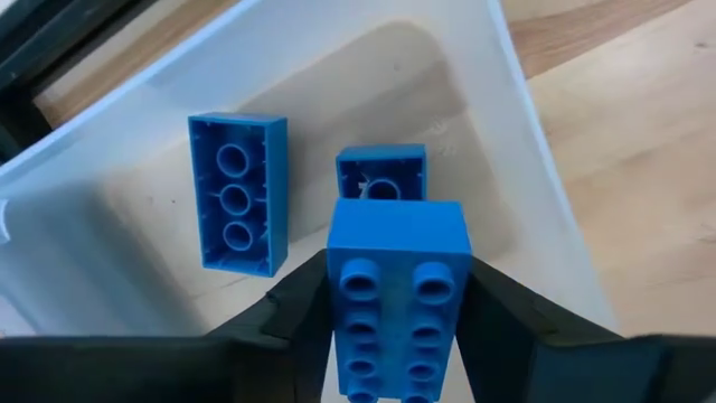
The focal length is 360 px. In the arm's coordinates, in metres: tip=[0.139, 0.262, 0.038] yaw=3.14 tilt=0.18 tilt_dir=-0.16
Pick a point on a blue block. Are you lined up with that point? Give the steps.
Blue block: pixel (396, 286)
Where the gripper would land: (394, 268)
Gap right in the image ≈ 0.002 m
Gap up in the image ≈ 0.007 m, ignoring height (the point only appears below the landing spot because of the viewpoint)
Image right, in the arm's axes = (cos(yaw), sin(yaw)) = (cos(3.14), sin(3.14)) = (-1.000, 0.002)
Image up, in the arm's axes = (-sin(yaw), cos(yaw)) = (-0.002, -1.000)
Move = gap right * image right + gap up * image up = 0.002 * (-1.000, 0.002) + 0.007 * (-0.002, -1.000) = (-0.002, -0.007) m
New position = tip + move = (0.139, 0.262) + (-0.002, -0.007) = (0.137, 0.255) m
Distance to move = sqrt((-0.002)^2 + (-0.007)^2) = 0.007 m
Lined up (within 0.02 m)? 0.007 < 0.02, so yes
